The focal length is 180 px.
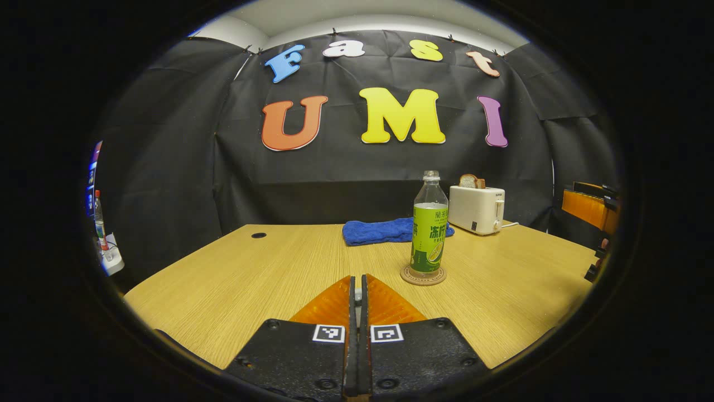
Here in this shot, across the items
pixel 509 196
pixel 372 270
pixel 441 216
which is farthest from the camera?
pixel 509 196

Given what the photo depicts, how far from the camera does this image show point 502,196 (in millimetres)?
407

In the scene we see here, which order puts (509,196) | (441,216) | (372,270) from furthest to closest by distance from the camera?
(509,196)
(372,270)
(441,216)

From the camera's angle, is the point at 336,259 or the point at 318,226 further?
the point at 318,226

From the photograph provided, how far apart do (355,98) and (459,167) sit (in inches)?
21.57

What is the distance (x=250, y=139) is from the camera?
0.66 metres

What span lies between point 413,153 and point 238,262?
694 millimetres

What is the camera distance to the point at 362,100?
63.9 cm

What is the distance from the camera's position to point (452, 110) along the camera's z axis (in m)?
0.59

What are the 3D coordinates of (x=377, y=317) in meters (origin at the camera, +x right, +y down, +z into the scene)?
(0.011, 0.073, 0.084)

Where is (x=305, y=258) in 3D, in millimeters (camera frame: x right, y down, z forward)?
(-119, 139, 380)

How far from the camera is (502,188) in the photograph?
0.61 meters

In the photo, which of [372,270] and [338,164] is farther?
[338,164]

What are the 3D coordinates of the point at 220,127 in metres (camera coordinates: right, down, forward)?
(-0.689, -0.444, 0.606)

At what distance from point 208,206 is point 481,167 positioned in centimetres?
122.6

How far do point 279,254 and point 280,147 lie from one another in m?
0.51

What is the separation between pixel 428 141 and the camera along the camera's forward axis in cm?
62.7

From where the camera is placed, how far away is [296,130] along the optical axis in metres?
0.67

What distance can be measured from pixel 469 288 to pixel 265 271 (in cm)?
38.4

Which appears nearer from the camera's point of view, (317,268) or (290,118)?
(317,268)

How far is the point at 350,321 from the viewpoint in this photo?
0.260 feet

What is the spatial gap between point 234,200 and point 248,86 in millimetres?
711

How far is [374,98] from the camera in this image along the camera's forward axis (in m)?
0.63
